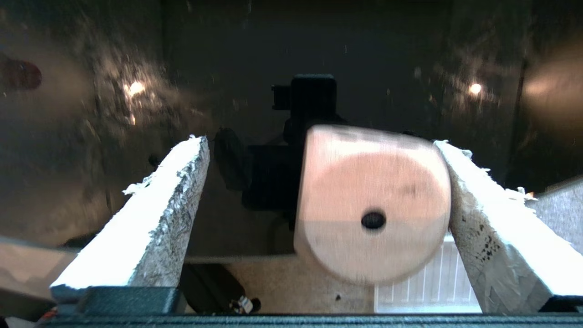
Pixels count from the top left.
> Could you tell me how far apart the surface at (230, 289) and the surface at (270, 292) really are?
4 inches
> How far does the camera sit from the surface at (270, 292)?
26 inches
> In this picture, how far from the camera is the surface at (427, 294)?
25 inches
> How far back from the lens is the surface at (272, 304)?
26 inches
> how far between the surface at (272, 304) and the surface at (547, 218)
24 inches
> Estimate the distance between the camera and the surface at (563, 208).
24 inches
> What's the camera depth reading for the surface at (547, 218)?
24 inches
